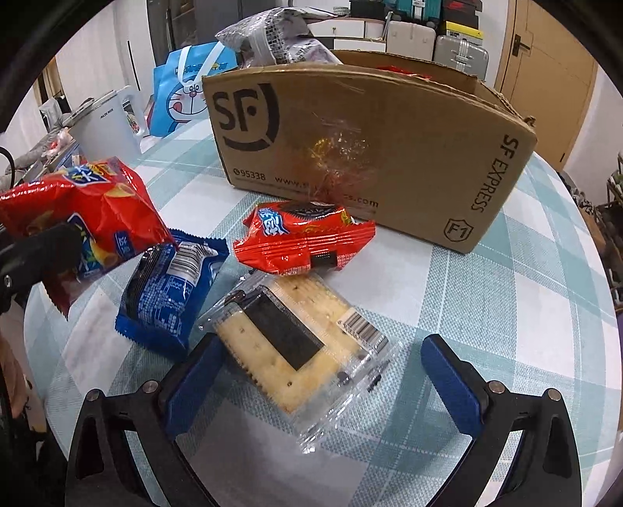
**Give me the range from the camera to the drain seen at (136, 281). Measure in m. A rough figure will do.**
no drain in this image

**Compared with the spot at pixel (361, 176), is the spot at pixel (167, 296) farther from the camera? Answer yes or no.**
no

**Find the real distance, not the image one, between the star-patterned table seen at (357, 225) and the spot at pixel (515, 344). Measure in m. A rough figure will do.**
not in view

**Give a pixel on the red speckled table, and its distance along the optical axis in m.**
can't see any red speckled table

